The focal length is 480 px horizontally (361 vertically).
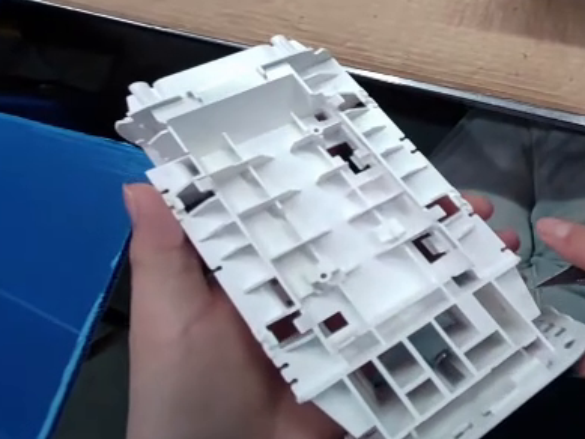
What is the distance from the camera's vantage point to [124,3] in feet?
1.050

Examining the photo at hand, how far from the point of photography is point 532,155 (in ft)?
1.265

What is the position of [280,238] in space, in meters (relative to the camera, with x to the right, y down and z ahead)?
(-0.003, 0.007, 0.183)

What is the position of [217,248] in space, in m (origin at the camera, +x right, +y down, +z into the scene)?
(-0.022, 0.010, 0.176)

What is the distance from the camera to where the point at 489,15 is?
0.826 feet

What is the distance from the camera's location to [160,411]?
18.0 cm

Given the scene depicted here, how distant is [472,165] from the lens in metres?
0.407

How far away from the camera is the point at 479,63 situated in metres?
0.260

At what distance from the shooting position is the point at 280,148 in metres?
0.190

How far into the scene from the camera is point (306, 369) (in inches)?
6.71

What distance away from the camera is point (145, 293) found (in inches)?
7.04
